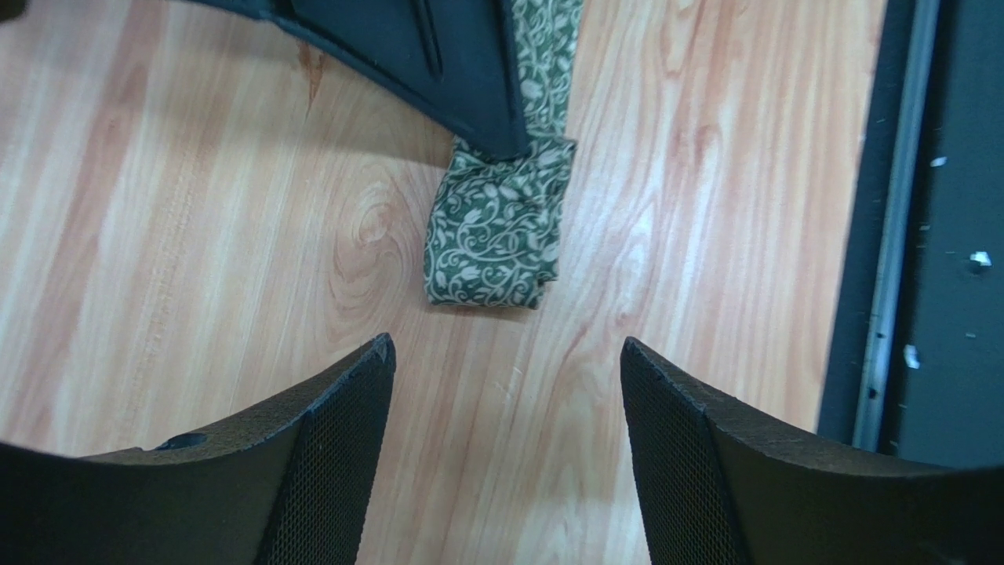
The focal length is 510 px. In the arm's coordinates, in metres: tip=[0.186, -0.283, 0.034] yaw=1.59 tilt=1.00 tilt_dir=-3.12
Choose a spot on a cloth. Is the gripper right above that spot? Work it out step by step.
Cloth: pixel (496, 206)
Spot straight below the gripper: (507, 352)
Gap right in the image ≈ -0.004 m
Gap up in the image ≈ 0.046 m
Image right, in the arm's axes = (cos(yaw), sin(yaw)) = (cos(1.59), sin(1.59)) = (-0.019, 1.000)
Image up, in the arm's axes = (-sin(yaw), cos(yaw)) = (-1.000, -0.019)
Move = gap right · image right + gap up · image up = -0.004 · (-0.019, 1.000) + 0.046 · (-1.000, -0.019) = (-0.046, -0.005) m
New position = tip + move = (0.186, -0.283) + (-0.046, -0.005) = (0.140, -0.288) m
Length of the move = √((-0.046)² + (-0.005)²) = 0.046 m
Lined up (within 0.02 m)? 0.046 ≥ 0.02, so no
